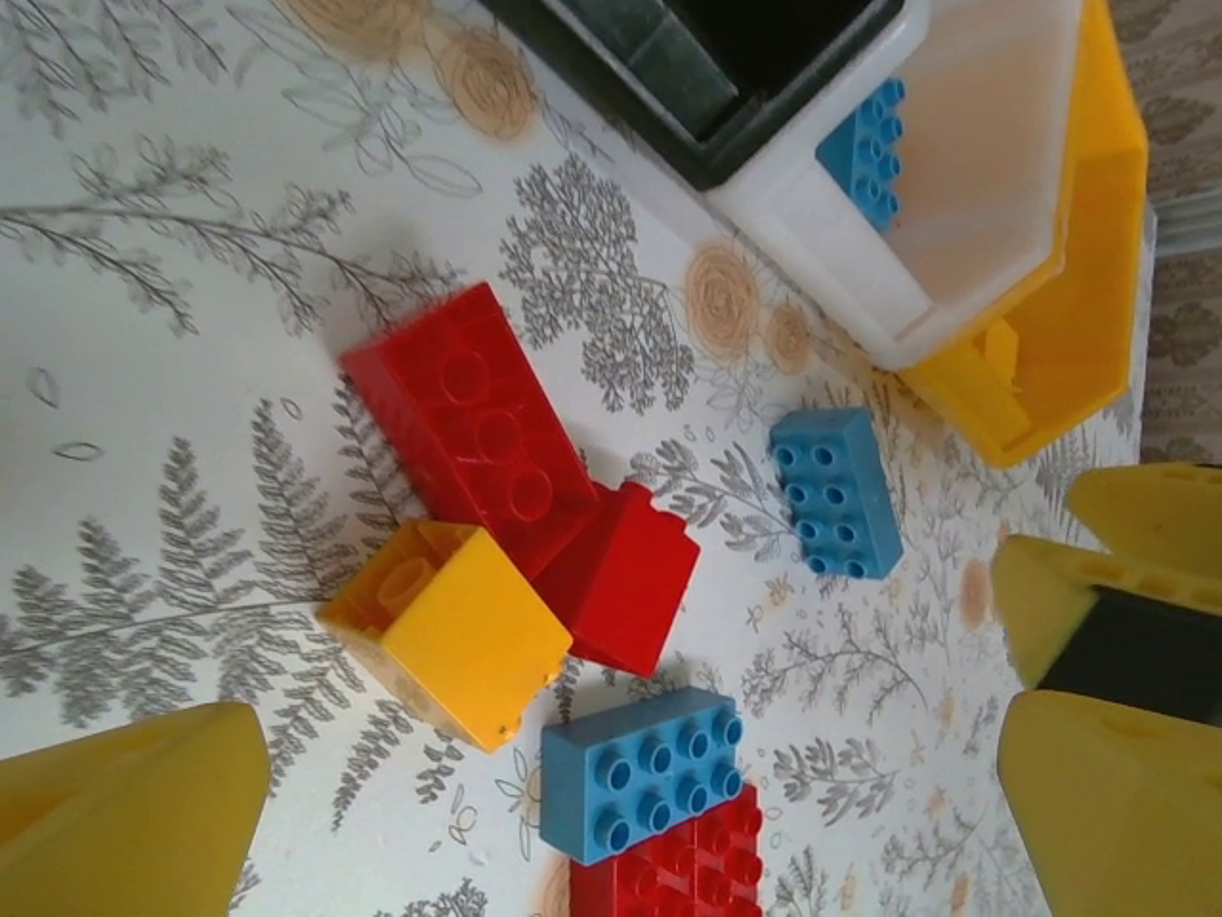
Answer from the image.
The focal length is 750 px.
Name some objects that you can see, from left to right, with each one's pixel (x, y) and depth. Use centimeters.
yellow toy block: [440, 614]; 14.9 cm
red toy block: [480, 440]; 16.7 cm
blue toy block: [615, 780]; 19.8 cm
red toy block: [619, 587]; 18.3 cm
black plastic bin: [707, 85]; 19.2 cm
red toy block: [709, 864]; 22.6 cm
blue toy block: [833, 482]; 26.8 cm
blue toy block: [862, 157]; 28.4 cm
white plastic bin: [986, 109]; 29.3 cm
yellow toy block: [999, 342]; 35.3 cm
yellow toy block: [1043, 589]; 19.1 cm
yellow plastic bin: [1053, 352]; 36.1 cm
yellow toy block: [1169, 514]; 23.9 cm

